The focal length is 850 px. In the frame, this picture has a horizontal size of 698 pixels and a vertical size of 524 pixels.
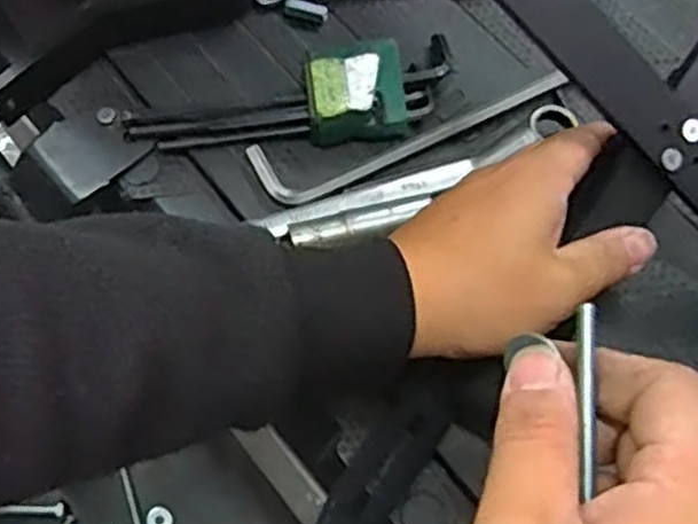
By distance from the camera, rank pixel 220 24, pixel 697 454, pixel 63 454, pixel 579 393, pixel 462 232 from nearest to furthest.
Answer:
pixel 697 454, pixel 579 393, pixel 63 454, pixel 462 232, pixel 220 24

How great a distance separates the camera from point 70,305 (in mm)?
293

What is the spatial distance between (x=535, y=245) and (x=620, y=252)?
0.170ft

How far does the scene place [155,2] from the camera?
19.08 inches

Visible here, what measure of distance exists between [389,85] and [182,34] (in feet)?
0.44

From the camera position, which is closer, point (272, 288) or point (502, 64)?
point (272, 288)

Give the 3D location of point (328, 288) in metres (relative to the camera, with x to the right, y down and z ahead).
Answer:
(-0.009, 0.010, 0.330)

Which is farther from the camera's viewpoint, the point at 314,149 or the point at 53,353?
the point at 314,149

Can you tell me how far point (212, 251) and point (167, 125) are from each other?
0.18 m

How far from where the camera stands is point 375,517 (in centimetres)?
42.5

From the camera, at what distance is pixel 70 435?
304mm

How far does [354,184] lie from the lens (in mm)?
475

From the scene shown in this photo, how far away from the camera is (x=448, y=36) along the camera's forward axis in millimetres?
523

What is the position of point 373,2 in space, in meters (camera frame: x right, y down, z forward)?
(0.014, -0.158, 0.522)

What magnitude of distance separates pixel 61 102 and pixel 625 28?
338 mm

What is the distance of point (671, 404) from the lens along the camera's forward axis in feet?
0.82

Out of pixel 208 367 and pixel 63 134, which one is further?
pixel 63 134

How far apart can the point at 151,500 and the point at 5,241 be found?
1.687 feet

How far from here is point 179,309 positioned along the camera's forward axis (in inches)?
12.15

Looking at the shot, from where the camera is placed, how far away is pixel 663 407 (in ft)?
0.82

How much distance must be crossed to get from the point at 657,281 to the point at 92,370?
314mm

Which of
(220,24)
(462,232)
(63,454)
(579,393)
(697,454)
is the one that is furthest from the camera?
(220,24)

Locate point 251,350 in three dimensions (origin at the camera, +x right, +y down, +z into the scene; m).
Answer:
(-0.037, 0.033, 0.322)
